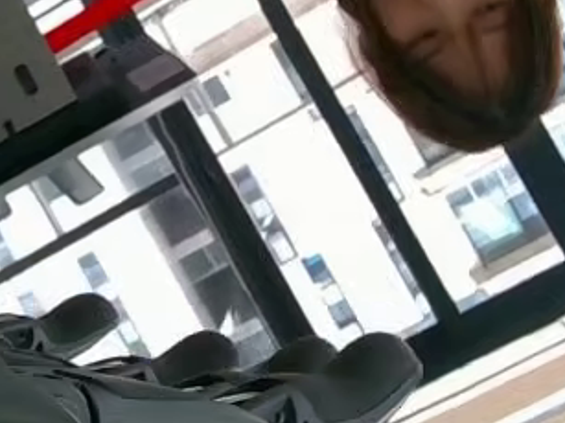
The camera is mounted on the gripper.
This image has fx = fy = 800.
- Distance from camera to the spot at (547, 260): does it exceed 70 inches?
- Yes
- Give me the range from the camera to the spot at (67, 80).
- Approximately 102.1 centimeters
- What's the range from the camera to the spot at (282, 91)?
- Approximately 341.6 centimeters
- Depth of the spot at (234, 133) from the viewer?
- Approximately 343.7 centimeters
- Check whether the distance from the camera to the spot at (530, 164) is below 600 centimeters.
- Yes
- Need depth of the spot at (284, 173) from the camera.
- Approximately 343.9 centimeters
